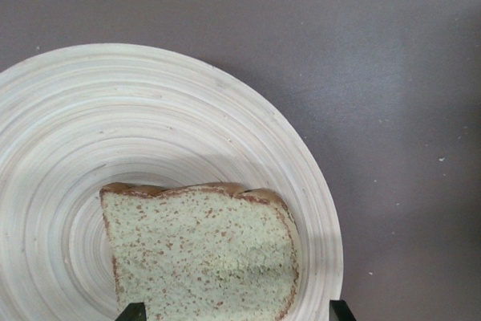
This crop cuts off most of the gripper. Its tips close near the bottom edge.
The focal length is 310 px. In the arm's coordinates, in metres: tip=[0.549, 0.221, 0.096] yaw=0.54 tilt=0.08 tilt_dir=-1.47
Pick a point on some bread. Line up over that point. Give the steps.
Bread: pixel (200, 261)
Where the gripper would land: (245, 261)
Error right in the picture: about -0.033 m
Error up in the picture: about -0.002 m
Picture right, in the arm's axes = (cos(yaw), sin(yaw)) = (cos(0.54), sin(0.54)) = (0.858, 0.514)
Picture up, in the arm's axes = (-sin(yaw), cos(yaw)) = (-0.514, 0.858)
Move = error right * picture right + error up * picture up = -0.033 * (0.858, 0.514) + (-0.002) * (-0.514, 0.858) = (-0.027, -0.019) m
New position = tip + move = (0.549, 0.221) + (-0.027, -0.019) = (0.522, 0.202) m
Distance to move = sqrt((-0.027)^2 + (-0.019)^2) = 0.033 m
Already lined up (within 0.02 m)? 0.033 >= 0.02, so no
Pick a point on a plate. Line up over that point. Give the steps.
Plate: pixel (160, 112)
Where the gripper would land: (245, 261)
Error right in the picture: about -0.056 m
Error up in the picture: about 0.105 m
Picture right, in the arm's axes = (cos(yaw), sin(yaw)) = (cos(0.54), sin(0.54)) = (0.858, 0.514)
Picture up, in the arm's axes = (-sin(yaw), cos(yaw)) = (-0.514, 0.858)
Move = error right * picture right + error up * picture up = -0.056 * (0.858, 0.514) + 0.105 * (-0.514, 0.858) = (-0.102, 0.061) m
New position = tip + move = (0.549, 0.221) + (-0.102, 0.061) = (0.447, 0.282) m
Distance to move = sqrt((-0.102)^2 + 0.061^2) = 0.119 m
Already lined up (within 0.02 m)? 0.119 >= 0.02, so no
